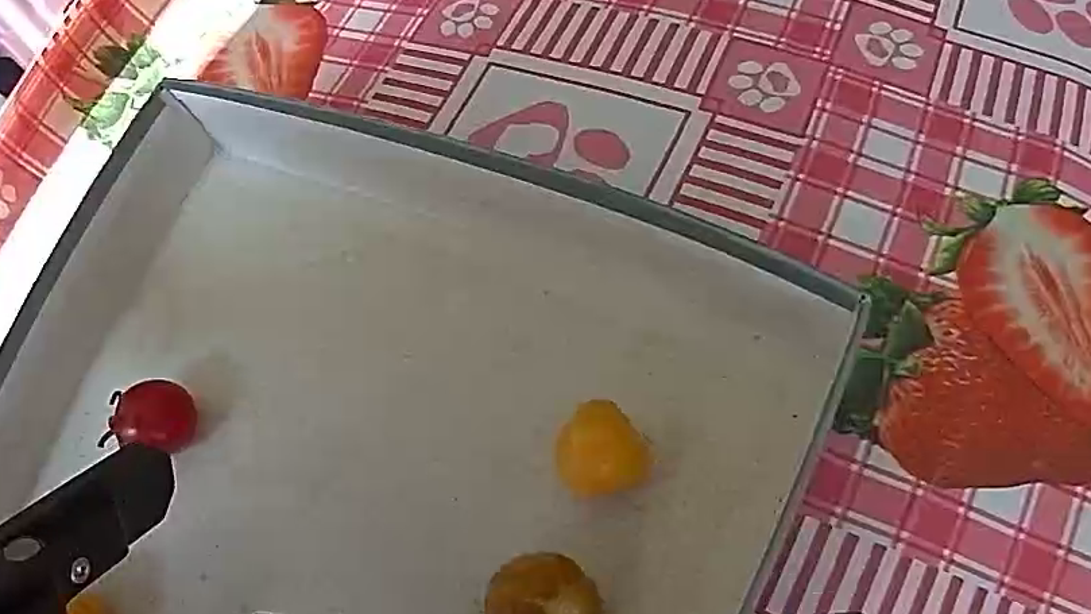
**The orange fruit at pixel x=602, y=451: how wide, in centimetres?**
1.9cm

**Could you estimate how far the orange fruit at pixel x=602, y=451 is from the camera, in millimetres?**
172mm

